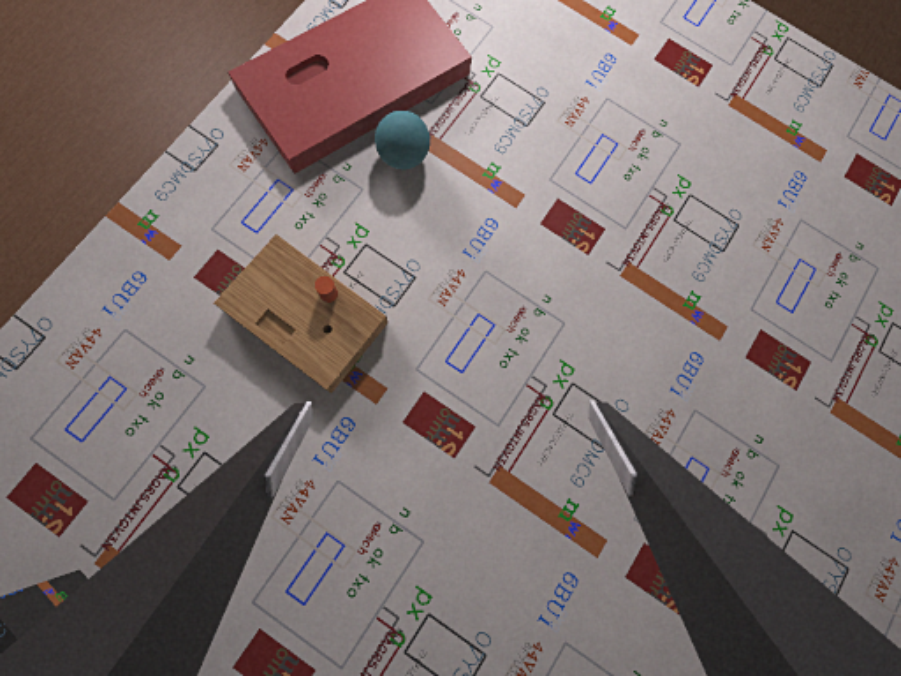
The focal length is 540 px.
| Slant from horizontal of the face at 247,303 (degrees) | 0 |
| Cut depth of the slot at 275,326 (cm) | 0.4 |
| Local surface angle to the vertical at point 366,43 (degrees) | 90 |
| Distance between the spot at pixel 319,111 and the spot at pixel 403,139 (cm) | 7.7 |
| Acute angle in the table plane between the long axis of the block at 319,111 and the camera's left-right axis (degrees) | 35 |
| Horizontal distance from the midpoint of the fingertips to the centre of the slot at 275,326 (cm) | 13.3 |
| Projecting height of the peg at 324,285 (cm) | 2.0 |
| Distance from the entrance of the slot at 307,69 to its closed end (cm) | 0.6 |
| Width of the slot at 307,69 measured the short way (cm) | 1.7 |
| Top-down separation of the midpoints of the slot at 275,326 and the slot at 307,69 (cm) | 20.9 |
